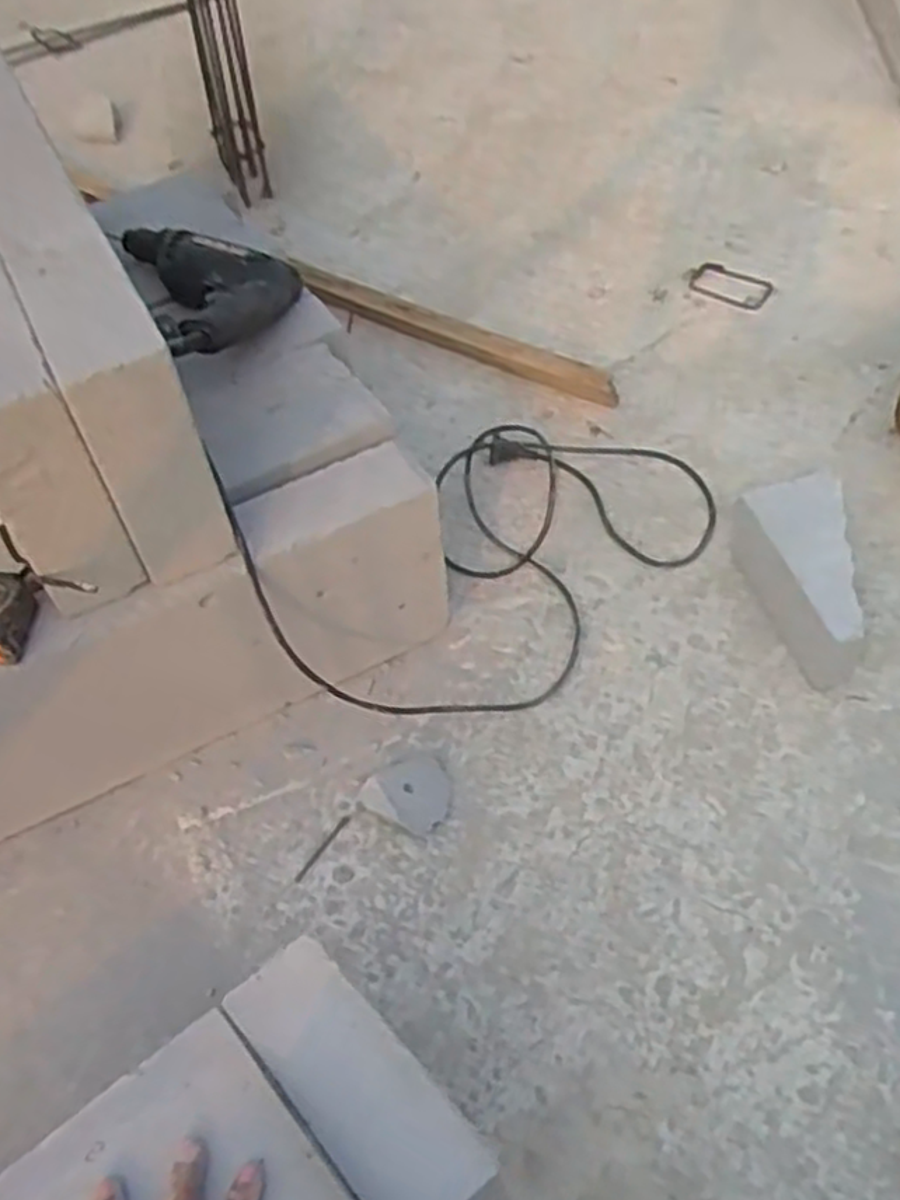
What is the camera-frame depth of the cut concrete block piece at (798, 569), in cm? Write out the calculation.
Opposite edges: (784, 481), (820, 690)
Physical size across the line of sight ≈ 20.4 cm
Size in pixels = √((820 − 784)² + (690 − 481)²) = 212 px
Focal length ≈ 960 px
Distance = focal length × physical size ÷ size in pixels = 960 × 20.4 ÷ 212 = 92.4 cm
